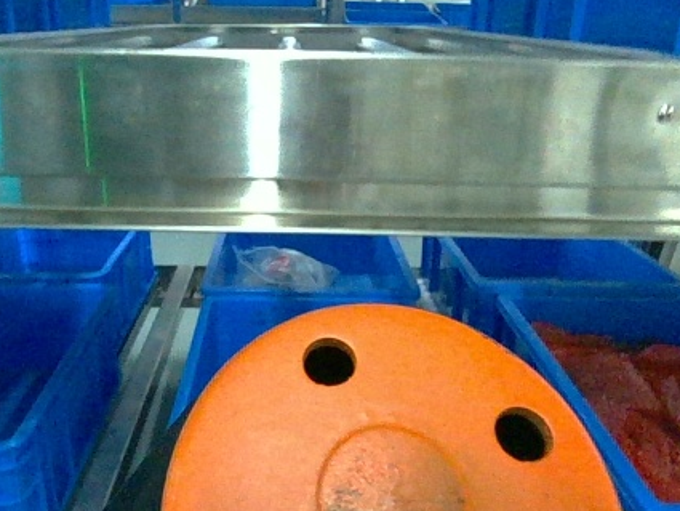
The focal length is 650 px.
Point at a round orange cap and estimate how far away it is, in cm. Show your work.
Position in the image: (392, 489)
Edges: (170, 474), (607, 474)
Span in the image = 607 - 170 = 437 px
Real span: about 4.5 cm
Depth = focal length * real span / span in the image = 650 * 4.5 / 437 = 6.7 cm
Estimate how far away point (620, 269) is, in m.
1.208
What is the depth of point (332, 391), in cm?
6.7
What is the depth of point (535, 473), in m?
0.065
